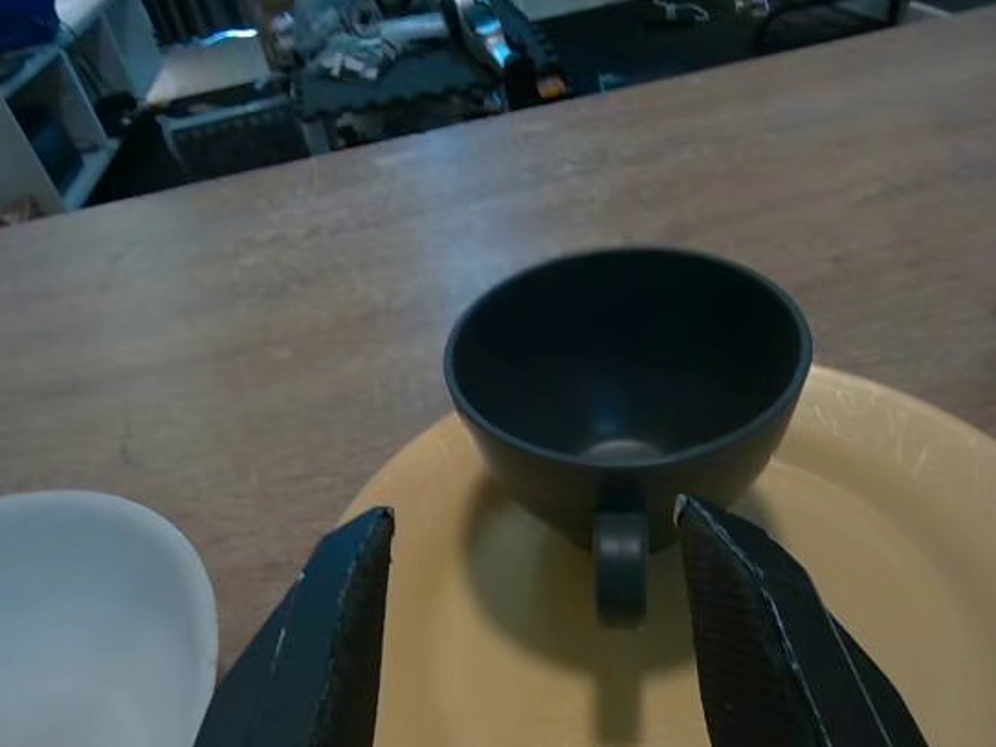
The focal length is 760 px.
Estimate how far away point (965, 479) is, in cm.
23.3
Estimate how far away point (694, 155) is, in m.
0.46
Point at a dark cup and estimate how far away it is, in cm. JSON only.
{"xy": [628, 380], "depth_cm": 26.7}
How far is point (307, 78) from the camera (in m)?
1.31
